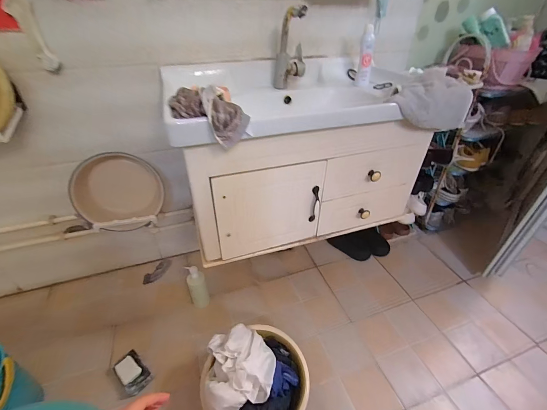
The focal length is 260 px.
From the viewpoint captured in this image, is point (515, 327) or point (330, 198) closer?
point (330, 198)

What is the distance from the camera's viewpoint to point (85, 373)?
2.924 feet

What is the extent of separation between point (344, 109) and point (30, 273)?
143.4 cm

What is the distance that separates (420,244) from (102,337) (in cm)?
149.2

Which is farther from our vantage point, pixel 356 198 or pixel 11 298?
pixel 11 298

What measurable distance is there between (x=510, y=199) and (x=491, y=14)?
108.2 cm

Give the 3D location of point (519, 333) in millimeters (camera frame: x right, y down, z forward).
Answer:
(974, 511, 1065)

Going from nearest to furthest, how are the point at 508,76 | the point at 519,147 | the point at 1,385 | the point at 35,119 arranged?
the point at 1,385
the point at 35,119
the point at 508,76
the point at 519,147

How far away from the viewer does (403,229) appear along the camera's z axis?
1.480 metres

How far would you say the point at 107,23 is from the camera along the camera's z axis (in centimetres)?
76.1

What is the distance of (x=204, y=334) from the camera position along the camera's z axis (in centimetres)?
102.1

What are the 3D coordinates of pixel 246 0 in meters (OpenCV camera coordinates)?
(-0.092, -0.681, 0.865)

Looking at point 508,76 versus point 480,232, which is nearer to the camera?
point 508,76

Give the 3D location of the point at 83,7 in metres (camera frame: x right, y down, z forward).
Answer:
(-0.534, -0.554, 0.719)

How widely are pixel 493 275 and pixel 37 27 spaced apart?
1.897m

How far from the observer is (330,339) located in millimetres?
995

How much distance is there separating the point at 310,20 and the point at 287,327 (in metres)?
1.157

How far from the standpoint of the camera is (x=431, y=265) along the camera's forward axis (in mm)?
1339

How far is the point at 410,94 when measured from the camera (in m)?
0.692

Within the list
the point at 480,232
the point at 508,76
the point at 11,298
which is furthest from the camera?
the point at 480,232

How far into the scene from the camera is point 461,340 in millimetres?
1020

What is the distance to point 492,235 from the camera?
163.3cm

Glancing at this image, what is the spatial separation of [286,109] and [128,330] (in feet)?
3.407
